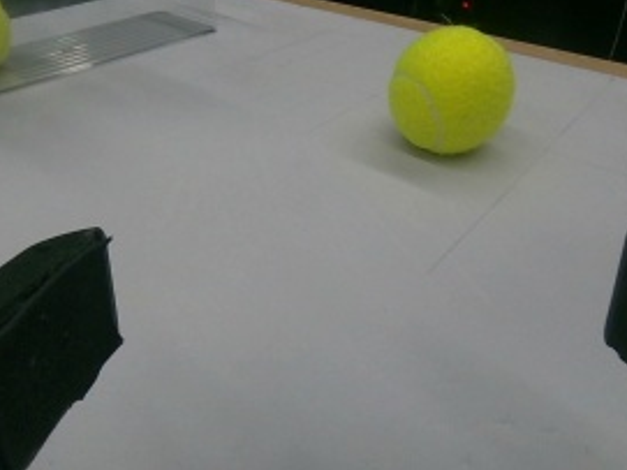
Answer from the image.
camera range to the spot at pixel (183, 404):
16cm.
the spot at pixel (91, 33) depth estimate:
38cm.
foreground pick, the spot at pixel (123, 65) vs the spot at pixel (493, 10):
The spot at pixel (123, 65).
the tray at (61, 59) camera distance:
37cm.
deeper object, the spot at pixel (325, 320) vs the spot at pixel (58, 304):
The spot at pixel (325, 320).
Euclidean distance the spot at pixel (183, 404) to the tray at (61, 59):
32cm.
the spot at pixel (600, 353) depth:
17cm.
